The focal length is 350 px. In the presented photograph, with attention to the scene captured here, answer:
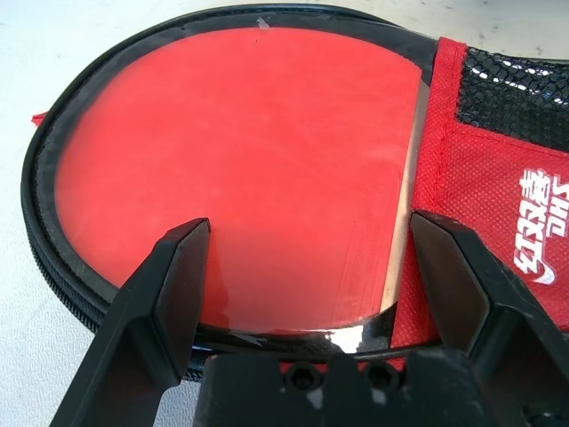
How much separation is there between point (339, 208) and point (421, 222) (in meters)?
0.030

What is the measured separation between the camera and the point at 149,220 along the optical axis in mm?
133

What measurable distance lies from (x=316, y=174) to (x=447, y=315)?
0.229ft

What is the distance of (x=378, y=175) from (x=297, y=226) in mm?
38

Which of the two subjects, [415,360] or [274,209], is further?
[274,209]

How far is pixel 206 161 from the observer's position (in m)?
0.145

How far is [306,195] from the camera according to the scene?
13.4cm

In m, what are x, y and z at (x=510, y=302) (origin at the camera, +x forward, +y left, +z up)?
(0.073, -0.047, -0.018)

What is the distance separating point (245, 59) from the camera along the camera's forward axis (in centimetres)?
17.6

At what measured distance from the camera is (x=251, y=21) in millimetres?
190

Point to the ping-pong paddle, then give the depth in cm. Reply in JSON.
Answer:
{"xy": [239, 169], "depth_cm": 14.2}

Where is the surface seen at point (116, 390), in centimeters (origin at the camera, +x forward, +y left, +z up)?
(6.7, 3.3, -3.4)

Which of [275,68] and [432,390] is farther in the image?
[275,68]

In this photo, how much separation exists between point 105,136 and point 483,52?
0.171 metres

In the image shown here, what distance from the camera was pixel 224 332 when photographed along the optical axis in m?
0.112

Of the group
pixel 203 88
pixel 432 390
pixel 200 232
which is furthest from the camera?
pixel 203 88

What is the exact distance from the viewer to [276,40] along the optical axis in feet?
0.594

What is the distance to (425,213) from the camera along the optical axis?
0.113 m
